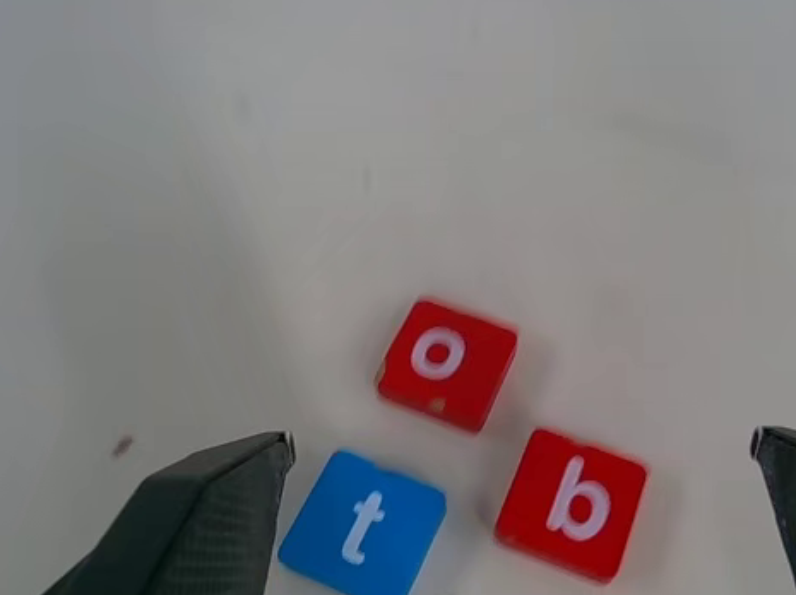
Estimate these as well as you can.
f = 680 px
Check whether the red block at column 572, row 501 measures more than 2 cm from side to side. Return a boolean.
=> true
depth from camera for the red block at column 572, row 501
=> That's 0.169 m.
